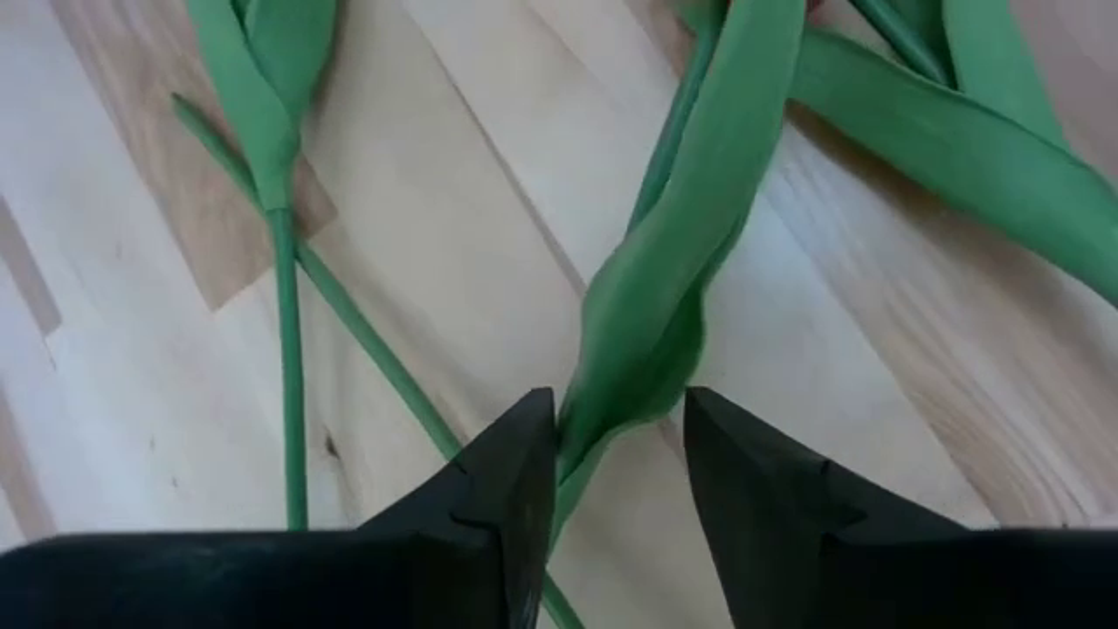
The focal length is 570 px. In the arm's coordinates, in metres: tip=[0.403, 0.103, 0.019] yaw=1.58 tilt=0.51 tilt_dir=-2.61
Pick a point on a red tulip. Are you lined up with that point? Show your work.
Red tulip: pixel (664, 299)
Where the gripper would land: (623, 413)
Gap right in the picture: about 0.008 m
Gap up in the picture: about 0.021 m
Picture right, in the arm's axes = (cos(yaw), sin(yaw)) = (cos(1.58), sin(1.58)) = (-0.009, 1.000)
Picture up, in the arm's axes = (-sin(yaw), cos(yaw)) = (-1.000, -0.009)
Move = gap right * picture right + gap up * picture up = 0.008 * (-0.009, 1.000) + 0.021 * (-1.000, -0.009) = (-0.021, 0.008) m
Goal = tip + move = (0.403, 0.103) + (-0.021, 0.008) = (0.382, 0.111) m
Length of the move = sqrt((-0.021)^2 + 0.008^2) = 0.022 m
Lined up (within 0.02 m)? 0.022 >= 0.02, so no
